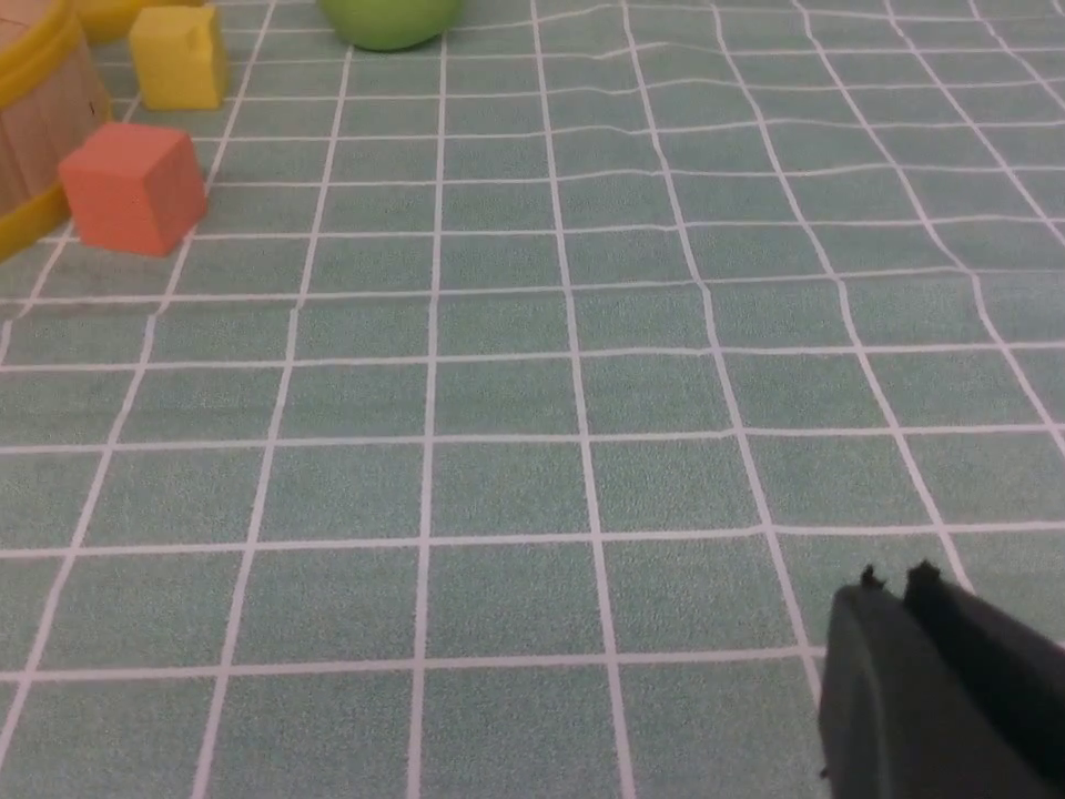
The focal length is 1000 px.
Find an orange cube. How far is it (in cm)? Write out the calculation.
Position in the image: (134, 186)
Opposite edges: (116, 123), (152, 254)
Apparent size = √((152 − 116)² + (254 − 123)²) = 136 px
Real size ≈ 5.3 cm
Distance = focal length × real size / apparent size = 1000 × 5.3 / 136 = 39.0 cm
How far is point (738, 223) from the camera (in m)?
0.372
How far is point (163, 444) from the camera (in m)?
0.306
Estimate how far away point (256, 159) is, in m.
0.438
